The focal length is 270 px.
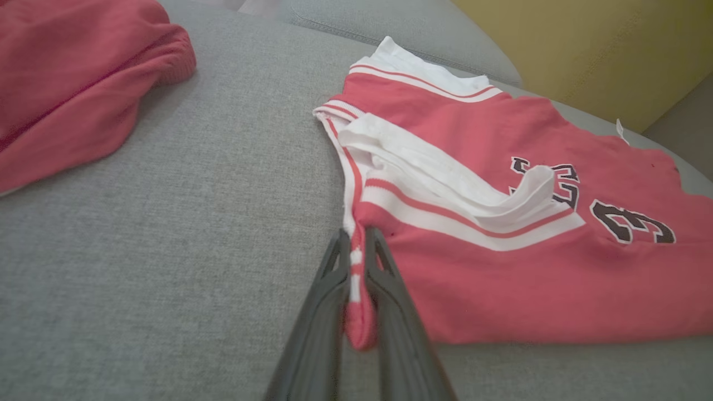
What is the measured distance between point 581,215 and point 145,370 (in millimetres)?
276

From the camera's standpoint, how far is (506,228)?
0.156 meters

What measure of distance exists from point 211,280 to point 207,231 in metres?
0.024

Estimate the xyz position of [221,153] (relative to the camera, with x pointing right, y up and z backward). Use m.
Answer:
(-0.077, 0.034, -0.155)

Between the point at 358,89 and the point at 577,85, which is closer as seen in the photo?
the point at 358,89

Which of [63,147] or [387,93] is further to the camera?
[387,93]

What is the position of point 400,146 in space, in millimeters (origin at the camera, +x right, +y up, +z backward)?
(26, 41, -166)

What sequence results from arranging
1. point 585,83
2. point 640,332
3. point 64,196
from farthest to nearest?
point 585,83 → point 640,332 → point 64,196

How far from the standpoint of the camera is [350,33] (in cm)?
49.4

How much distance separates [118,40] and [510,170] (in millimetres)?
266

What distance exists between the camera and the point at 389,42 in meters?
0.318

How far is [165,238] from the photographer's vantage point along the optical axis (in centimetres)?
12.1

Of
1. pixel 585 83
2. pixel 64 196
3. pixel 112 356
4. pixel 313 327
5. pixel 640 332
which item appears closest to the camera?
pixel 313 327

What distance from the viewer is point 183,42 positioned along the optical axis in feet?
0.579

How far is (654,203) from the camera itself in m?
0.250

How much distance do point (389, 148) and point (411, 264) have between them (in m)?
0.074

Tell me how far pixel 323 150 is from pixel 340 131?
0.065ft

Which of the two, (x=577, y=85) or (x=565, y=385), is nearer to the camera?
(x=565, y=385)

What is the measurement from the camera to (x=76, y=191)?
0.121 metres

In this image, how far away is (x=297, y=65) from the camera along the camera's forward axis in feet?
0.796

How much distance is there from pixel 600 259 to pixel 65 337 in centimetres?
27.5

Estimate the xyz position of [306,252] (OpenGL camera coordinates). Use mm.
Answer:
(-25, -20, -134)

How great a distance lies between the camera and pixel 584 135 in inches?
11.17
